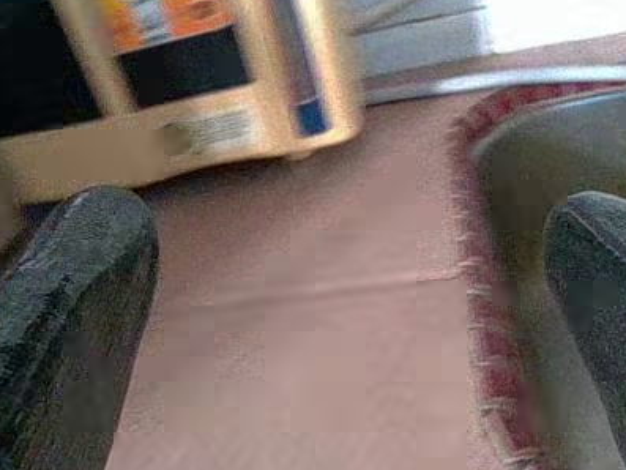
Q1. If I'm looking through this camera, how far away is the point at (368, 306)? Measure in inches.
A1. 10.4 in.

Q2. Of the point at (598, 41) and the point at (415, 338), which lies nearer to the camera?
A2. The point at (415, 338).

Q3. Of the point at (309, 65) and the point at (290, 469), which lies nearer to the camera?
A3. The point at (290, 469).

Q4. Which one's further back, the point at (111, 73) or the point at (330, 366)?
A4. The point at (111, 73).

